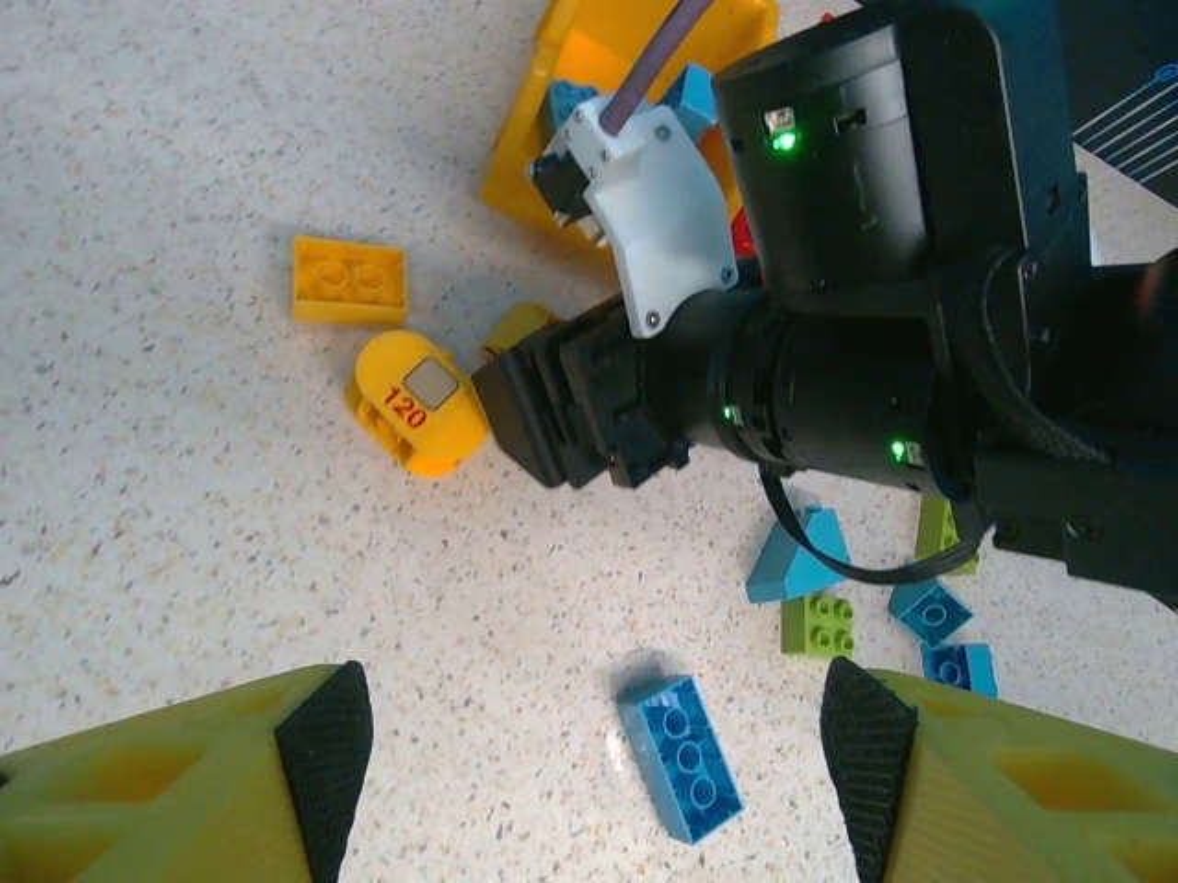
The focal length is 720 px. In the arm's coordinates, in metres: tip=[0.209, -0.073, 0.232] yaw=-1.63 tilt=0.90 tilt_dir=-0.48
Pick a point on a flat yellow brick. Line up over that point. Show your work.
Flat yellow brick: pixel (348, 280)
Going straight down, the gripper lands at: (343, 688)
Error right in the picture: about -0.019 m
Error up in the picture: about 0.170 m
Picture right, in the arm's axes = (cos(yaw), sin(yaw)) = (cos(-1.63), sin(-1.63)) = (-0.059, -0.998)
Picture up, in the arm's axes = (-sin(yaw), cos(yaw)) = (0.998, -0.059)
Move = error right * picture right + error up * picture up = -0.019 * (-0.059, -0.998) + 0.170 * (0.998, -0.059) = (0.171, 0.009) m
Goal = tip + move = (0.209, -0.073) + (0.171, 0.009) = (0.380, -0.064) m
Length of the move = sqrt(0.171^2 + 0.009^2) = 0.171 m
Lined up before the move (within 0.02 m)? 0.171 >= 0.02, so no
